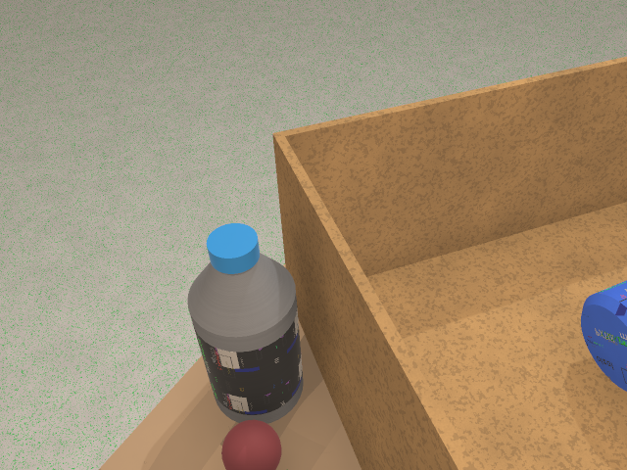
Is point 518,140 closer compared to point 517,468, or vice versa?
point 517,468

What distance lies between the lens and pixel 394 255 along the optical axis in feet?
1.621

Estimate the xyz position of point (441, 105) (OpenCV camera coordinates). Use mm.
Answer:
(93, -95, 401)

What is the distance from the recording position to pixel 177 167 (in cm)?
186.9

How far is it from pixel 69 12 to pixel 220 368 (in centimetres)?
314.3

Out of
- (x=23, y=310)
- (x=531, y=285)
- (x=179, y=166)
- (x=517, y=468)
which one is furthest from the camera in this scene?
(x=179, y=166)

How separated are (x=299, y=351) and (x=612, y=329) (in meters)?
0.215

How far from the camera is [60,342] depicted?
4.430ft

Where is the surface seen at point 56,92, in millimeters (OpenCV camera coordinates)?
(-1072, -594, 2289)

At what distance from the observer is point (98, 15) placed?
2897mm

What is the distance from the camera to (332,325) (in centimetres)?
34.8

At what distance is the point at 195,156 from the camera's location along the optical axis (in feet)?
6.288

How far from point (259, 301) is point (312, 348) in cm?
12.9

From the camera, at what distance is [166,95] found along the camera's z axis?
7.350 feet

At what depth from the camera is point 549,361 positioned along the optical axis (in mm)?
430

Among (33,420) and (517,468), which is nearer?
(517,468)

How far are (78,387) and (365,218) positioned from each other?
105.5cm

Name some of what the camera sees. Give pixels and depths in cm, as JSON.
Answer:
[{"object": "bottle", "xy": [247, 327], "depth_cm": 32.8}]
